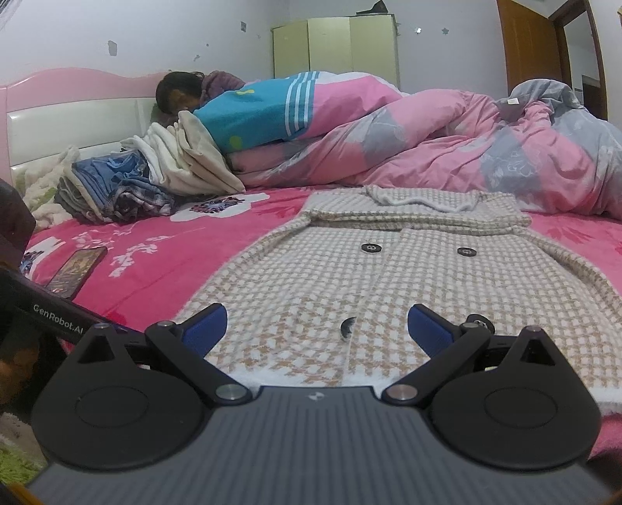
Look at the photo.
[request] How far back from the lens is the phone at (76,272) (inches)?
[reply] 12.8 in
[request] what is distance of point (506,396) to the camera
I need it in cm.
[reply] 4.7 cm
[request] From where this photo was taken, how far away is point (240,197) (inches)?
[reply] 29.9 in
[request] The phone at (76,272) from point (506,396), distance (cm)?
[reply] 49.1 cm
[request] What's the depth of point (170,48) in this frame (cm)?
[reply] 118.7 cm
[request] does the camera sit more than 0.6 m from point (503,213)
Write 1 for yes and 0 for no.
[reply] 0
